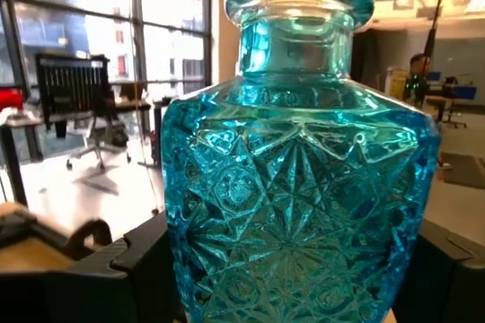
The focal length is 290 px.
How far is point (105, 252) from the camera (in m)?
0.065
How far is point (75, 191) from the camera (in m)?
2.736
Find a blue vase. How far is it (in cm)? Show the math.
Position in the image: (300, 155)
Opposite edges: (163, 161), (436, 161)
Span in the image = 436 − 163 = 273 px
Real span ≈ 6.7 cm
Distance from the camera = focal length × real span ÷ span in the image = 290 × 6.7 ÷ 273 = 7.1 cm
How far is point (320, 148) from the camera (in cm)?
6.7
